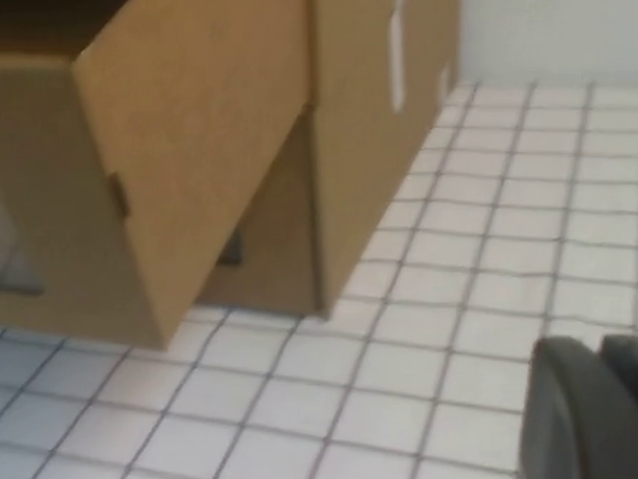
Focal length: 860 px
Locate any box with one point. (202, 111)
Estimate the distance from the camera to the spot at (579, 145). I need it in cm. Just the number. 67.1
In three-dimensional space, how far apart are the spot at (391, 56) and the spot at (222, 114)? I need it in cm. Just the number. 24.6
